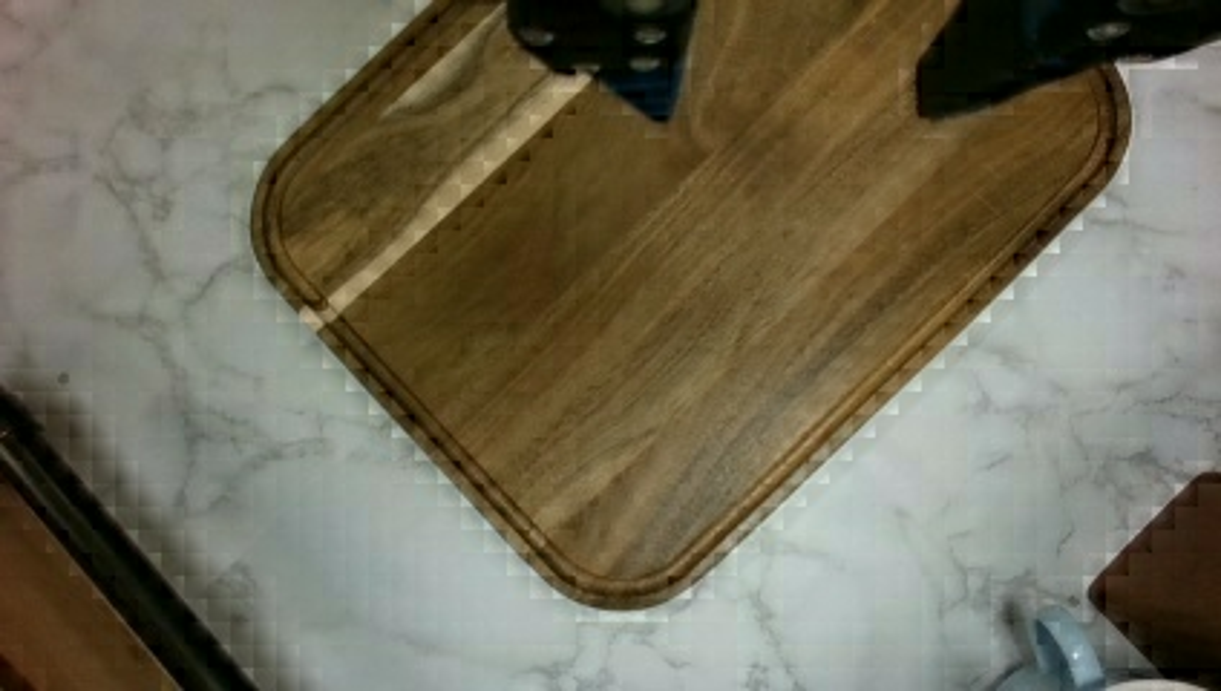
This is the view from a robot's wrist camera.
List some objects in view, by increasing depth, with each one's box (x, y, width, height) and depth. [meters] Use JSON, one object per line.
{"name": "brown wooden board", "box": [0, 481, 179, 210], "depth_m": 0.392}
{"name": "brown wooden board", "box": [1089, 472, 132, 216], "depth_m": 0.410}
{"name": "wooden cutting board", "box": [253, 0, 876, 608], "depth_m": 0.450}

